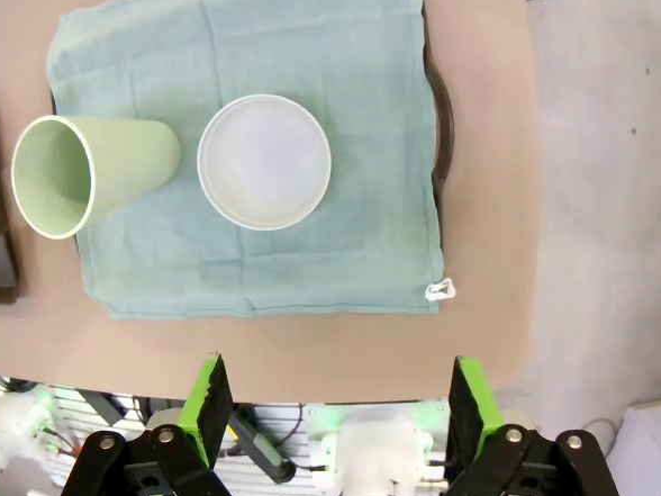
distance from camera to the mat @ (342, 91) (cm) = 35.3
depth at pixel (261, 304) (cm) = 41.0
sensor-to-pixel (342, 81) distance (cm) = 35.0
